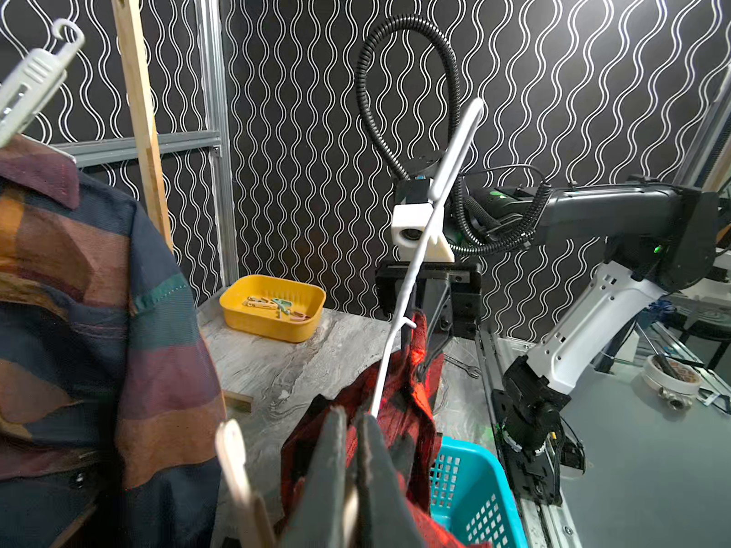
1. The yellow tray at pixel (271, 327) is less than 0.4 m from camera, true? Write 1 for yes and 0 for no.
0
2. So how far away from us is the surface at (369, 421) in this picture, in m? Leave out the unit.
0.089
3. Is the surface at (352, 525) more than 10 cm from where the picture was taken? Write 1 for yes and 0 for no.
0
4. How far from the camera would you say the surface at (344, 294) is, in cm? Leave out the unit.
89.1
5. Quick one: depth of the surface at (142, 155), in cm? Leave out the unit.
37.3
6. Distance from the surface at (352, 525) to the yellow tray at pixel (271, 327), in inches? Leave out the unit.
26.8
